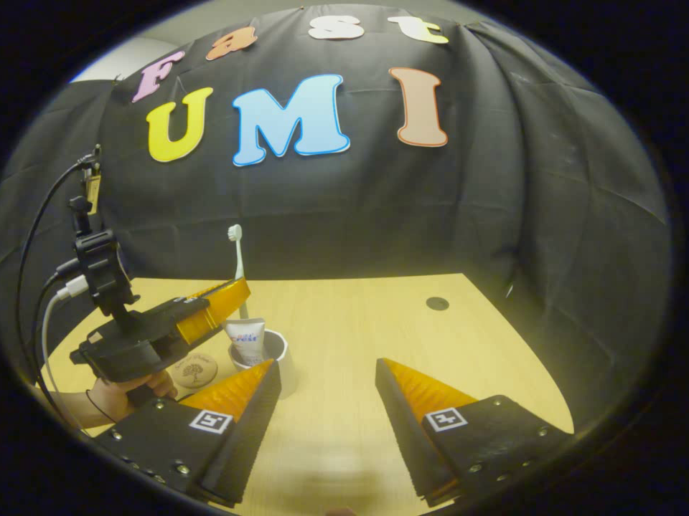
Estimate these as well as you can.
1. Say the depth of the spot at pixel (369, 161). Give it in millimetres. No need to be exact. Reply in plain English.
573 mm, roughly.
2. Give a pixel on the toothpaste, and its distance along the optical axis in millimetres.
(246, 338), 209 mm
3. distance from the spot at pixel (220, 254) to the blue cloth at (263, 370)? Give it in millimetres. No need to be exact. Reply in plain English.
I don't see the blue cloth anywhere in the frame.
4. How far does the spot at pixel (364, 213) lie from the point of view of this shot? Give it in millimetres. No need to be exact. Reply in plain English.
Around 635 mm.
5. Where in the image can you see the coaster?
(192, 371)
